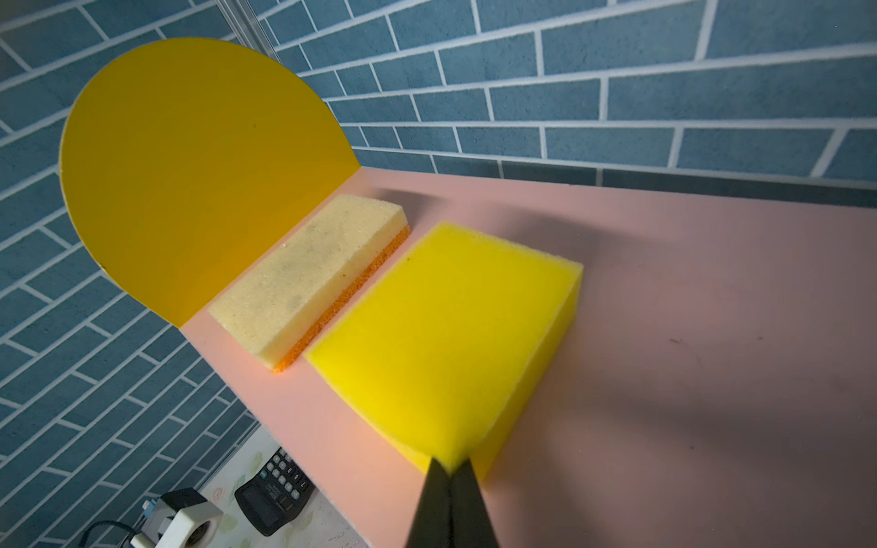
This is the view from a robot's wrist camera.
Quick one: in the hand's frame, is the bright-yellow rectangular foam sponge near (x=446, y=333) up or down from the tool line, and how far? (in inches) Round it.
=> You'd move 1 in up.
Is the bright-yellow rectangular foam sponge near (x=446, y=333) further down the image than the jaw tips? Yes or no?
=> No.
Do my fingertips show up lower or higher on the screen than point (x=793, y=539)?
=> In the image, the fingertips appear higher than point (x=793, y=539).
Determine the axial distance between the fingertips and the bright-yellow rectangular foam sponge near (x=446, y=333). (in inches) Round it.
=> Around 1 in forward.
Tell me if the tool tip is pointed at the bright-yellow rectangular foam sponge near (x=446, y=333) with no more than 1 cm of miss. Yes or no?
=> no
